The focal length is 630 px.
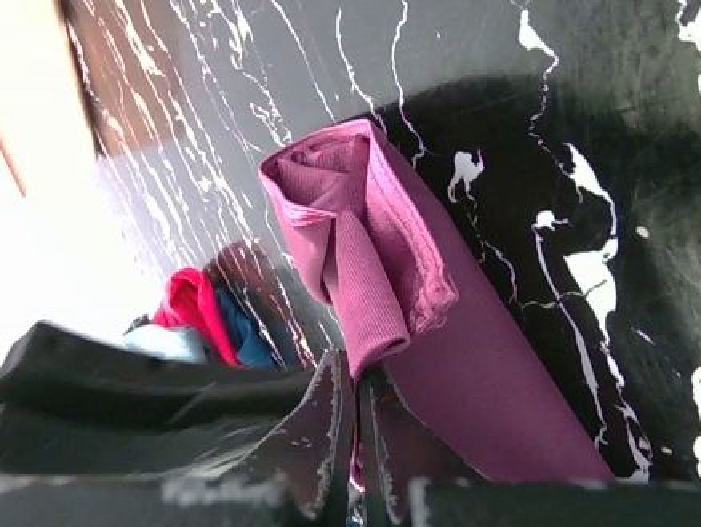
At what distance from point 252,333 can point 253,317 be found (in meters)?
0.012

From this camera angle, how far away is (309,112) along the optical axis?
243 millimetres

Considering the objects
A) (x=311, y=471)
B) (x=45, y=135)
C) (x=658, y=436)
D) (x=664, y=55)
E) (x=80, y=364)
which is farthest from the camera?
(x=45, y=135)

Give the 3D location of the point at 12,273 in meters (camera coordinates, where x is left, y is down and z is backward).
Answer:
(0.392, 0.011, -0.730)

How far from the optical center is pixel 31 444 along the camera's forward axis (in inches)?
6.48

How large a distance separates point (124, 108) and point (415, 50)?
1.154 ft

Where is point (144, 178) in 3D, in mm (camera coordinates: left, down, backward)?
(168, -69, -519)

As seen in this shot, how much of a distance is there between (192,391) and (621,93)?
0.143m

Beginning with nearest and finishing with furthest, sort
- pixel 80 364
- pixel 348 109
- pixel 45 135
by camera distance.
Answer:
pixel 80 364 → pixel 348 109 → pixel 45 135

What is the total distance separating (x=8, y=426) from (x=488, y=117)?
0.151m

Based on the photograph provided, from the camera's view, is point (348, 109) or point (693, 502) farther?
point (348, 109)

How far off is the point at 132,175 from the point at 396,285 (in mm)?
463

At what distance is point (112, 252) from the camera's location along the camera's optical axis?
77.8 centimetres

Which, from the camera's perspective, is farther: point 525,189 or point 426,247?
point 525,189

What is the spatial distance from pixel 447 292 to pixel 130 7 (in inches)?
12.04

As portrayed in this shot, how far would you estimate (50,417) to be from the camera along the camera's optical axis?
0.175 meters

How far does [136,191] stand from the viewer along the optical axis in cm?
57.0

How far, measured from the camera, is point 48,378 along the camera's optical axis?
0.183 m

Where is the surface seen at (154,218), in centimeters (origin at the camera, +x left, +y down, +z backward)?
(17.4, -3.9, -56.2)

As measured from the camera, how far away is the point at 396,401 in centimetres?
11.1

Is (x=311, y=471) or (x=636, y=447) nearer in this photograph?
(x=311, y=471)

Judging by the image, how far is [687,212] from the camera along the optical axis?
12.9cm

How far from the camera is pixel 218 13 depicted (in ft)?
0.879
